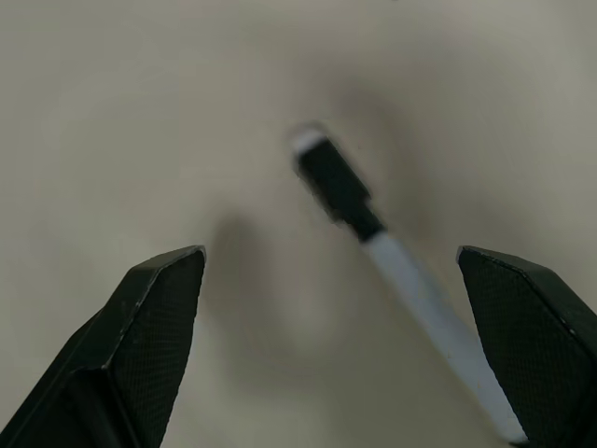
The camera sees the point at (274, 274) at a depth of 12 cm.
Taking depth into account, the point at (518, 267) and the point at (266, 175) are 7 cm apart.
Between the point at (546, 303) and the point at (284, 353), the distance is 7 cm.
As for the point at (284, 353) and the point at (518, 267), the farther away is the point at (284, 353).
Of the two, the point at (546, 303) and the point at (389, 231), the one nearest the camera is the point at (546, 303).
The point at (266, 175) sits 12 cm from the camera.
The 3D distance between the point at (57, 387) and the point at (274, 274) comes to 7 cm.
